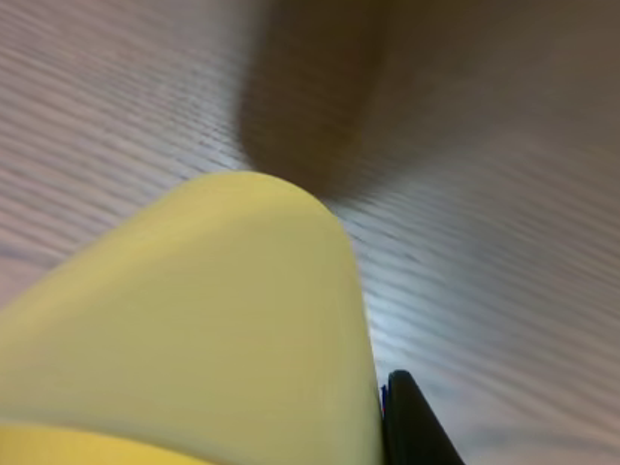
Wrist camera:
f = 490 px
The spot at pixel [616, 343] sits 18.4 centimetres from the camera.
Looking at the spot at pixel [614, 30] and the spot at pixel [399, 228], the one further back is the spot at pixel [399, 228].
In this image, the depth of the spot at pixel [114, 87] is roughly 16.7 centimetres.
Of the spot at pixel [425, 325] and the spot at pixel [431, 35], the one farther from the camera is the spot at pixel [425, 325].
The range from the camera to the spot at pixel [510, 132] is 15.3 centimetres.
The distance separating the spot at pixel [114, 87] and the spot at pixel [510, 132] is roughly 13.2 centimetres.
